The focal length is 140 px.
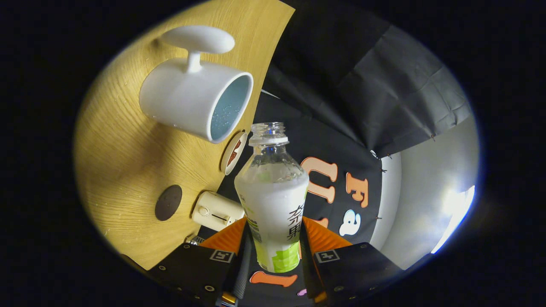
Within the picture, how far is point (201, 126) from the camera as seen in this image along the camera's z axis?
0.253 ft

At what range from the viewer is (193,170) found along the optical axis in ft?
0.838

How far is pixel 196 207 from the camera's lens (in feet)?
1.041

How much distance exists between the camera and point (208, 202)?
0.336 meters

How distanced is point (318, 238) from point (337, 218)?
837mm

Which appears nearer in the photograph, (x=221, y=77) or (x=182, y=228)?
(x=221, y=77)

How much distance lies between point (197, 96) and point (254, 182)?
2.85 inches

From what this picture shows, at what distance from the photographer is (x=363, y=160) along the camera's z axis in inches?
43.99

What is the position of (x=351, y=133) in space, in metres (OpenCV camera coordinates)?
(0.659, -0.255, 1.084)

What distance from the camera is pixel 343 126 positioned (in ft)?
3.416

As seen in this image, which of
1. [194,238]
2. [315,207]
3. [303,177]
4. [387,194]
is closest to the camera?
[303,177]

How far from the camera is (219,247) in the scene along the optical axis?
0.077 m

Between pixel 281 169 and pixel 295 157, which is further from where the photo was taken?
pixel 295 157

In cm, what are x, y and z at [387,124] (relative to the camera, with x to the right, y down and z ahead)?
(96.8, -34.7, 89.7)

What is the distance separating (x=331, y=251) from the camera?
66 millimetres

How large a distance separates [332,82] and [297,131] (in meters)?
0.484

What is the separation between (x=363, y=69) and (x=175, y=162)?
1.103 meters

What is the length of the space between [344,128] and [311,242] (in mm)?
1169

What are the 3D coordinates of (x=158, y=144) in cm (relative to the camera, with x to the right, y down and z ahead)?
(-14.3, -2.0, 12.3)

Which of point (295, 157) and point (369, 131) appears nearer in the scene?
point (295, 157)

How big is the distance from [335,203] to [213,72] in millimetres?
929

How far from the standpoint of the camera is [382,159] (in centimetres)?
136.9

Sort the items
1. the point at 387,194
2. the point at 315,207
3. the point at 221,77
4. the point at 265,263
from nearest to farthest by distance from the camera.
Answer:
1. the point at 221,77
2. the point at 265,263
3. the point at 315,207
4. the point at 387,194
